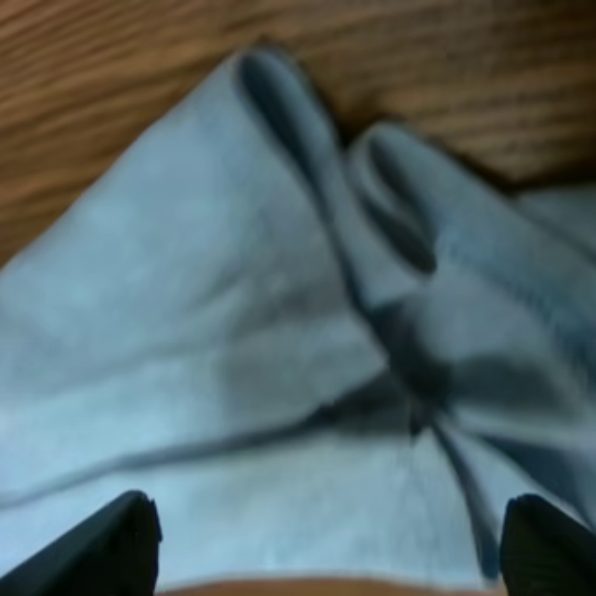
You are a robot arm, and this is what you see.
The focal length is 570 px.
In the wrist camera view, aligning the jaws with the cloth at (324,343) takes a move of 0 centimeters left and 2 centimeters up.
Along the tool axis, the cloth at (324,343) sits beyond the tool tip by 3 centimeters.
